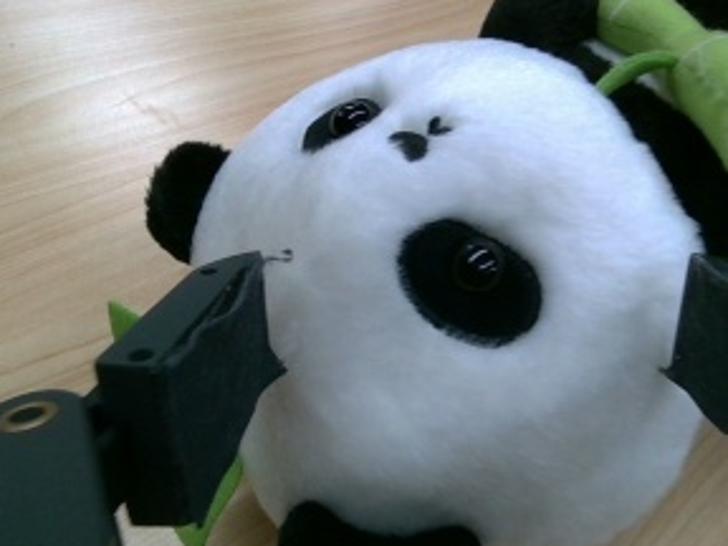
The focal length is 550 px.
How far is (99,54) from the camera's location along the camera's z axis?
0.943 feet

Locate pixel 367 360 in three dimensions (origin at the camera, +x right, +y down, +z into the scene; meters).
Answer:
(0.001, 0.018, 0.112)

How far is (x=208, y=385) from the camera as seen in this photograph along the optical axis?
0.07 metres

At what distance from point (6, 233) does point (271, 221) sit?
0.451ft

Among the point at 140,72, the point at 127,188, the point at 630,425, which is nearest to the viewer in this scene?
the point at 630,425

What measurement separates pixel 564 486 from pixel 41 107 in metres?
0.26

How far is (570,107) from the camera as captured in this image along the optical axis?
114 mm

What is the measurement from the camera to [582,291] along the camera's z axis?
0.10 meters

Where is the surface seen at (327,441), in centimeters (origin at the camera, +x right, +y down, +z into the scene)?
(-0.7, 3.5, 11.4)

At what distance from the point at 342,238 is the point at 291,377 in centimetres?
3.0

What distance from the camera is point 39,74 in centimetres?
27.2

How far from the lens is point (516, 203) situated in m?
0.11

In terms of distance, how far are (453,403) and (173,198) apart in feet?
0.34

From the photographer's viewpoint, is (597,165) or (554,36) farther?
(554,36)

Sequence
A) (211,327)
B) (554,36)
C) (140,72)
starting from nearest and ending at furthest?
(211,327) → (554,36) → (140,72)

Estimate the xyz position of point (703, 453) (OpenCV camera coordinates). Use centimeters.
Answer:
(12.3, 6.5, 18.5)

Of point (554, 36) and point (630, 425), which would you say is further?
point (554, 36)

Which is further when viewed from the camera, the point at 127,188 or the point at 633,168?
the point at 127,188

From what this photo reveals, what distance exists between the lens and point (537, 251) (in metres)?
0.11

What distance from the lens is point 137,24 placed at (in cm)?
30.8

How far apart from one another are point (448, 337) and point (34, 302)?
15.6cm

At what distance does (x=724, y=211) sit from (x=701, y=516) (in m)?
0.12

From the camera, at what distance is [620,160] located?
0.11m
